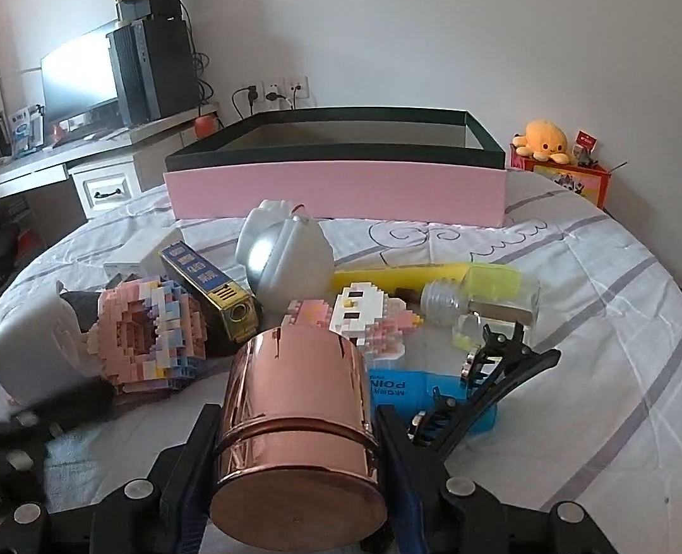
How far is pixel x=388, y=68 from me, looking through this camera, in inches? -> 47.7 in
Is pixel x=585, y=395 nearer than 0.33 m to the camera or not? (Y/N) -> Y
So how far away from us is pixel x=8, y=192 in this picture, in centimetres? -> 109.8 cm
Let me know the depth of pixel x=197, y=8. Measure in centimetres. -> 117.0 cm
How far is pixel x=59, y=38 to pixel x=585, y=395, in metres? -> 2.225 m
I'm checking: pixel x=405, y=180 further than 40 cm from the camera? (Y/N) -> N
